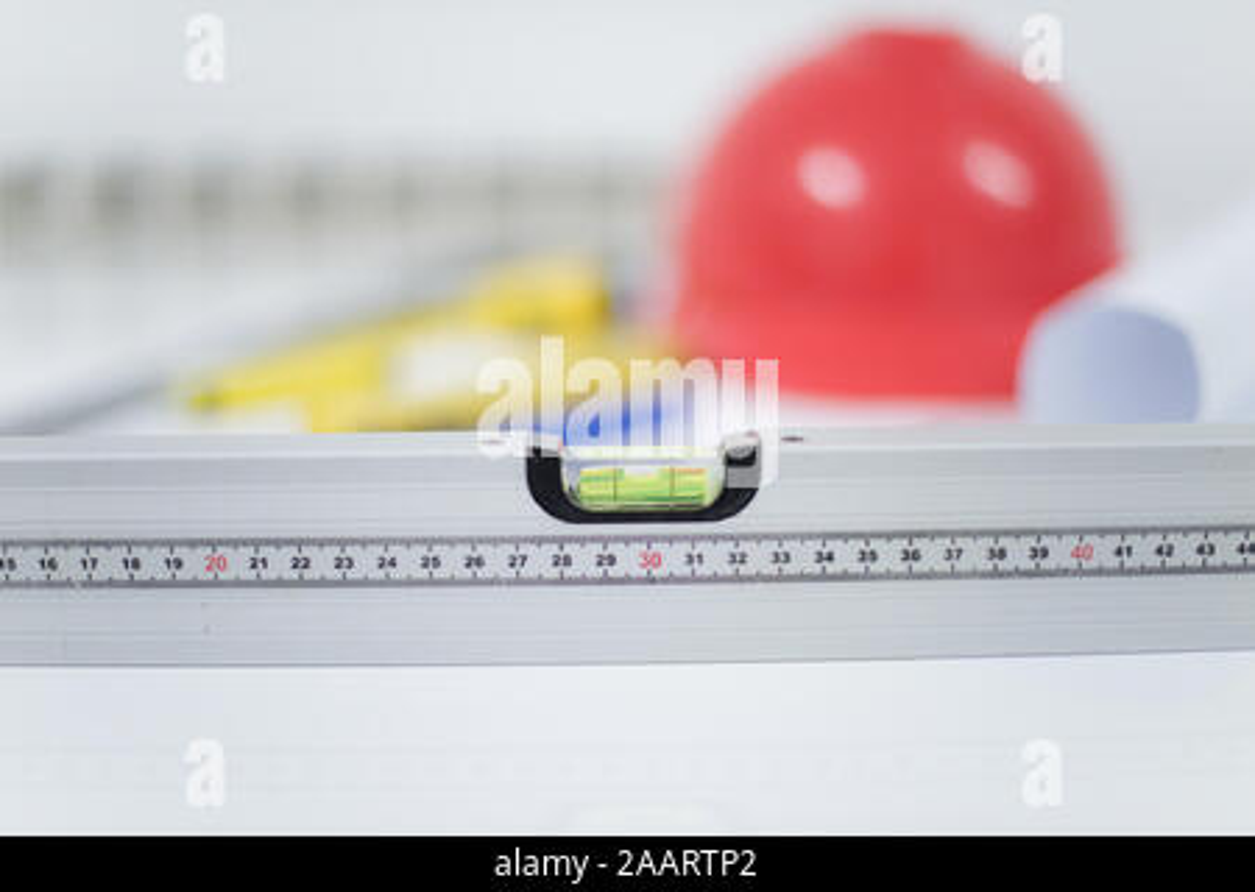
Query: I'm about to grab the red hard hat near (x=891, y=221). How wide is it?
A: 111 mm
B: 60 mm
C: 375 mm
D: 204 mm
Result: D: 204 mm
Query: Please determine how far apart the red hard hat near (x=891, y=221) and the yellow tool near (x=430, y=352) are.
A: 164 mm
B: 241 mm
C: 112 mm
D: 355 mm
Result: B: 241 mm
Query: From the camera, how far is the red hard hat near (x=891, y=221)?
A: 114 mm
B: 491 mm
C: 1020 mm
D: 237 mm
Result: C: 1020 mm
